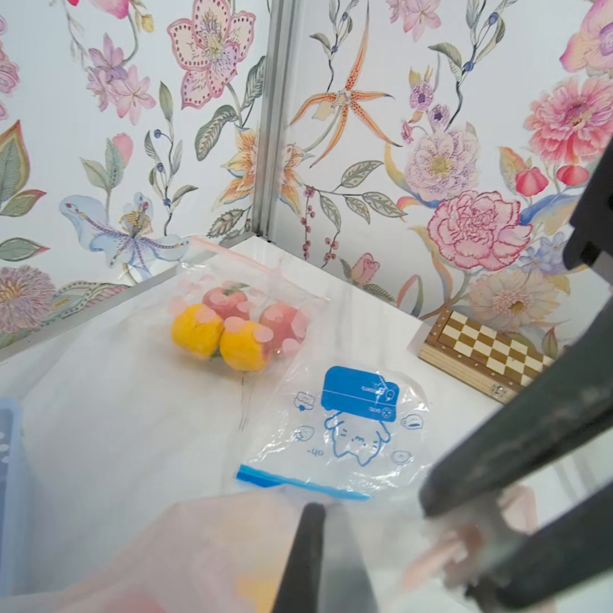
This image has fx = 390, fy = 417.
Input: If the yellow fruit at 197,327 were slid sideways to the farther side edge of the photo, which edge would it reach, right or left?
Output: Right
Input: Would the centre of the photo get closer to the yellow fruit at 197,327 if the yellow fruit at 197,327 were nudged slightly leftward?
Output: No
